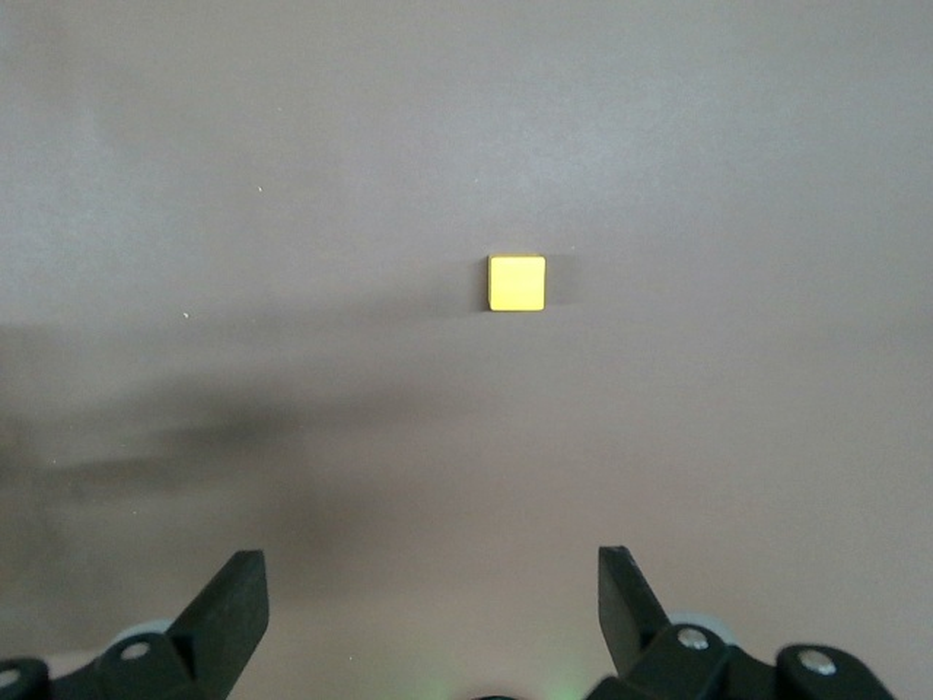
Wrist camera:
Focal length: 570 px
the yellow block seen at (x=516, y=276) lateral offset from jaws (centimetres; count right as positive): +5.8
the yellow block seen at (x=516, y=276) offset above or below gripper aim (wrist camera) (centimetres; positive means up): +8.8
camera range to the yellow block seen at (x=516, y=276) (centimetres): 53.0
